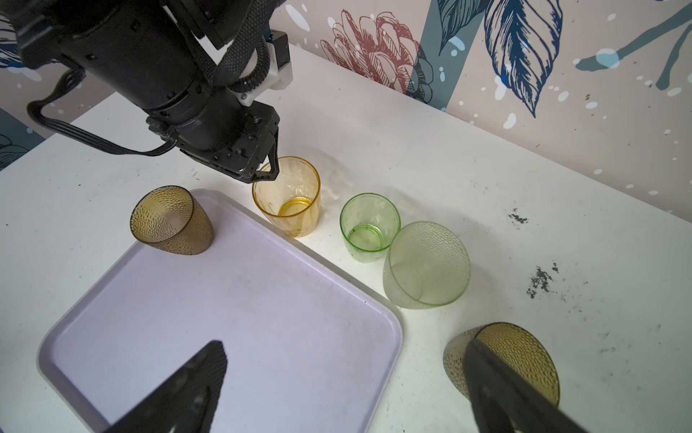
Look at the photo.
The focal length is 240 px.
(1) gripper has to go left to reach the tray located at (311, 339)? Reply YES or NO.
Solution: YES
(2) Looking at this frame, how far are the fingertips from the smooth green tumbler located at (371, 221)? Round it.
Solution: ~28 centimetres
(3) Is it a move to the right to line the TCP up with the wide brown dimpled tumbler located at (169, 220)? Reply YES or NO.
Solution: NO
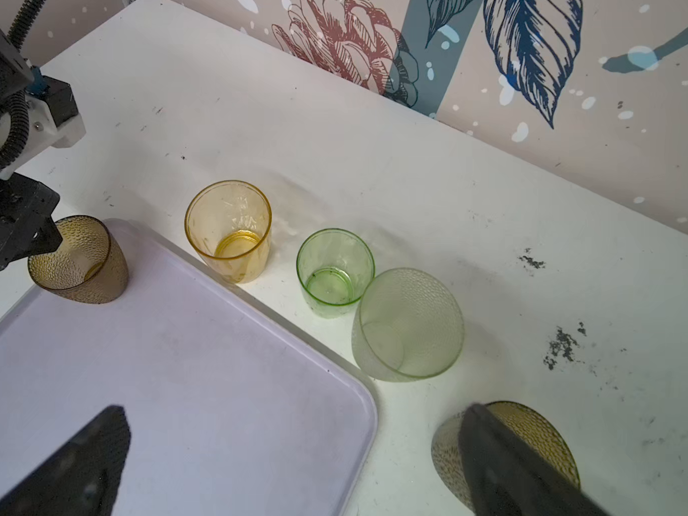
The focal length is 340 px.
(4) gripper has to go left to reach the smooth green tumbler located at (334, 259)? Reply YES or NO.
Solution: NO
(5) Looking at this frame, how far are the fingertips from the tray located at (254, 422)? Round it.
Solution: ~26 centimetres
